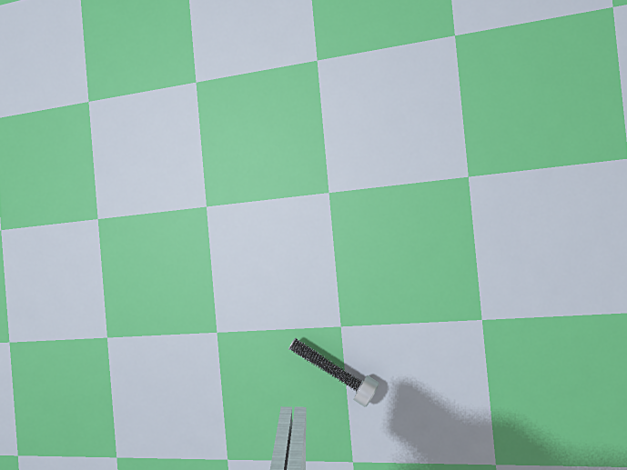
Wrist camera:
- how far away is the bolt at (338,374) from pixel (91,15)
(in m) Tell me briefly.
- Pixel (91,15) and the bolt at (338,374) sit about 0.206 m from each other.
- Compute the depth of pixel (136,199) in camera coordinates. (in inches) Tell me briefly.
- Pixel (136,199) is at a depth of 9.0 in.
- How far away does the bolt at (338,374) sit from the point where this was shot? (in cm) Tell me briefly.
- The depth of the bolt at (338,374) is 19.6 cm.
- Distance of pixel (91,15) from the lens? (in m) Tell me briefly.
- The distance from the camera to pixel (91,15) is 0.234 m.
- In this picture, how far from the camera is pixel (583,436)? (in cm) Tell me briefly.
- In camera coordinates, pixel (583,436) has a depth of 18.1 cm.
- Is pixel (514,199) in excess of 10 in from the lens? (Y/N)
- N.
